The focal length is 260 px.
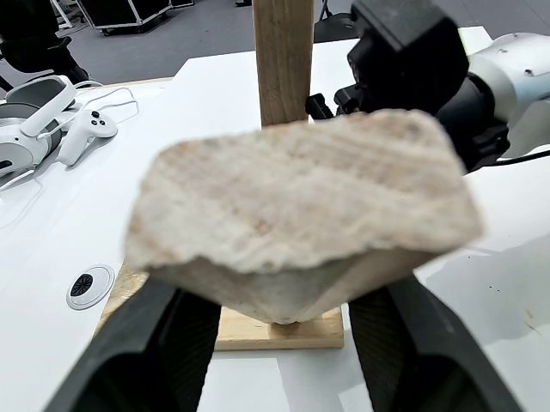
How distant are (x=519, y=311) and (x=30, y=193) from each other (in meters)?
0.665

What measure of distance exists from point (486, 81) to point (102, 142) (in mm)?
569

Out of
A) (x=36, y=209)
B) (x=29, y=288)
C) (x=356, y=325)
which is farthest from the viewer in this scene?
(x=36, y=209)

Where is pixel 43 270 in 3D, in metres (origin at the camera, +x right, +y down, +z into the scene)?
(-0.299, 0.058, 0.328)

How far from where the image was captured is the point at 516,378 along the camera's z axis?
0.632 feet

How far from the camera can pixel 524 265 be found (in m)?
0.240

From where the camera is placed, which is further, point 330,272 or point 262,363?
point 262,363

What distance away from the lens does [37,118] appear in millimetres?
465

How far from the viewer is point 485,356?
0.166 ft

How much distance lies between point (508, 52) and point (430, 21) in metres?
0.089

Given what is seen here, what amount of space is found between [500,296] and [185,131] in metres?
0.489

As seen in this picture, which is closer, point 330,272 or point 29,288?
point 330,272

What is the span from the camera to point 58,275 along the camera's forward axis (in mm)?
319

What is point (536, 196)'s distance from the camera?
11.02 inches

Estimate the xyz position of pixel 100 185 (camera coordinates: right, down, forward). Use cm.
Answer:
(-28.3, -6.1, 41.2)

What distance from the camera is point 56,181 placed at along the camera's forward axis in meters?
0.439

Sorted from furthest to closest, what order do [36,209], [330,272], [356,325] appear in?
[36,209] → [356,325] → [330,272]

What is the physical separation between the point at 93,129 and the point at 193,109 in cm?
18.8

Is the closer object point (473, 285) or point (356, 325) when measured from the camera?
point (356, 325)

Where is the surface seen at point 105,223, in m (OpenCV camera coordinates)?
(-0.241, -0.001, 0.359)

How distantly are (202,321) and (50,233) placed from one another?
16.51 inches

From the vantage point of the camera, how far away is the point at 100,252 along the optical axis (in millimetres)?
330

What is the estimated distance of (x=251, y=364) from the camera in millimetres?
222
